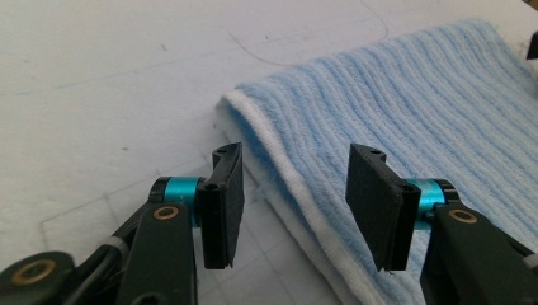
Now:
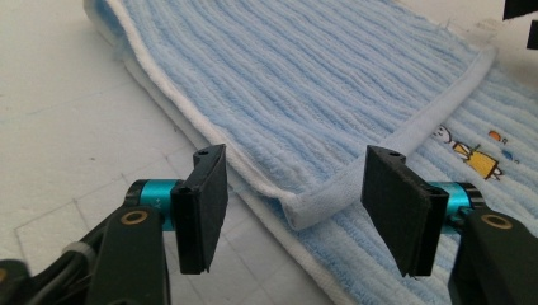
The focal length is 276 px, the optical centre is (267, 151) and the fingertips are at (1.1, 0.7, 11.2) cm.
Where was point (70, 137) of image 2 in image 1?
[101, 121]
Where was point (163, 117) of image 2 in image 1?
[202, 110]
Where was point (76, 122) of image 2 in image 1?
[109, 103]
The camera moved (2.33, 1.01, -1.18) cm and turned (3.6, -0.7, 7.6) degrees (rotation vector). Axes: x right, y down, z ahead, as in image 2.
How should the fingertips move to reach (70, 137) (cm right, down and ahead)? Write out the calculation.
Match in image 1: (101, 121)
Lens distortion: small
Corrected for the turn = (101, 121) rotated by (-3.6, 0.7, -7.6) degrees = (105, 160)
Disparity in x = 105 - 70 = 35 px
Pixels from centre = 105 - 267 = -162 px
Depth = (focal length * move right - pixels from centre * move ahead) / disparity = (276 * 2.33 - (-162) * (-1.18)) / 35 = (643.08 - 191.16) / 35 = 451.92 / 35 = 12.9 cm
Right of the camera = (x - centre x) * depth / focal length = (70 - 267) * 12.9 / 276 = -9.2 cm
Down from the camera = (y - centre y) * depth / focal length = (137 - 151) * 12.9 / 276 = -0.7 cm
From the fingertips = (right, down, depth) - fingertips = (-9.2, -0.7, 12.9) - (1.1, 0.7, 11.2) = (-10.3, -1.4, 1.7) cm
If I closed now, would that point be between the fingertips? no
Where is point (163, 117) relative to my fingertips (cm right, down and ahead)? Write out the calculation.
Match in image 1: (202, 110)
Lens distortion: small
Corrected for the turn = (202, 110) rotated by (-3.6, 0.7, -7.6) degrees = (202, 136)
Disparity in x = 202 - 163 = 39 px
Pixels from centre = 202 - 267 = -65 px
Depth = (focal length * move right - pixels from centre * move ahead) / disparity = (276 * 2.33 - (-65) * (-1.18)) / 39 = (643.08 - 76.7) / 39 = 566.38 / 39 = 14.5 cm
Right of the camera = (x - centre x) * depth / focal length = (163 - 267) * 14.5 / 276 = -5.5 cm
Down from the camera = (y - centre y) * depth / focal length = (117 - 151) * 14.5 / 276 = -1.8 cm
From the fingertips = (right, down, depth) - fingertips = (-5.5, -1.8, 14.5) - (1.1, 0.7, 11.2) = (-6.6, -2.5, 3.3) cm
If I closed now, would that point be between the fingertips? no
